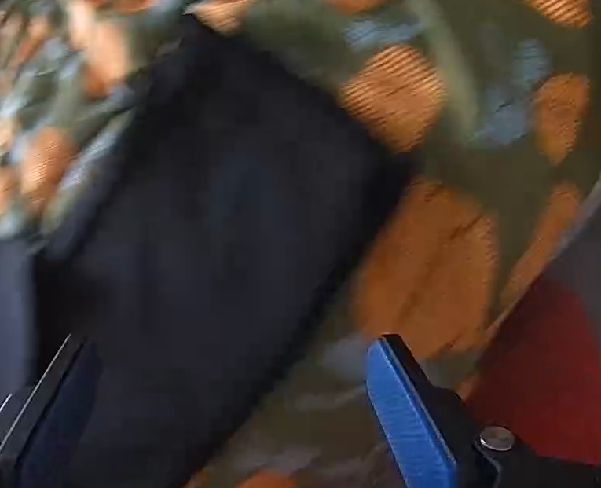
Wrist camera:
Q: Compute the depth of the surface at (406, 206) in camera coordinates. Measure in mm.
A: Approximately 143 mm.
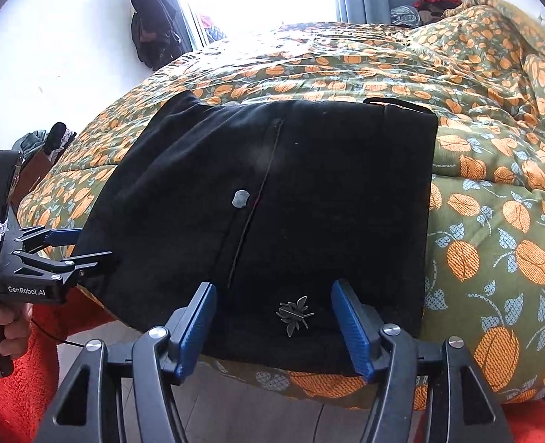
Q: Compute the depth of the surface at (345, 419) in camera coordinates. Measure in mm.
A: Approximately 384 mm.
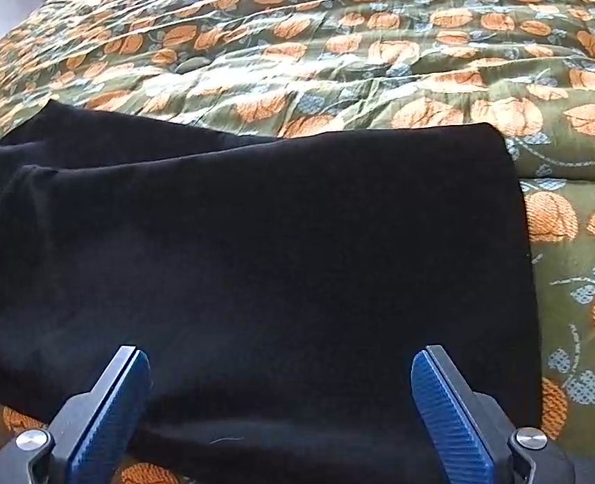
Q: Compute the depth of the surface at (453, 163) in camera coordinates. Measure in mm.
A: Approximately 187 mm.
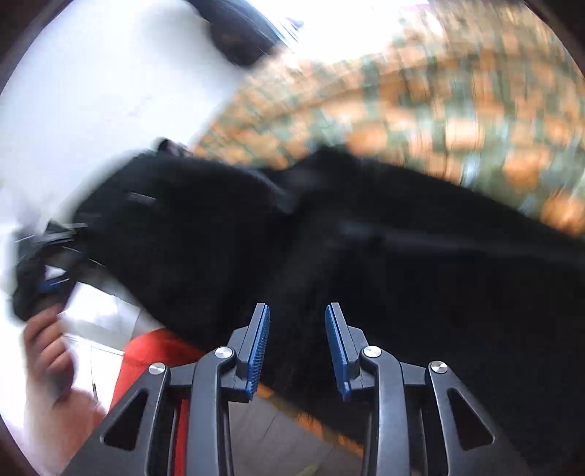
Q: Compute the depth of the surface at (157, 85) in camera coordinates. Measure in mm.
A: Approximately 1457 mm.
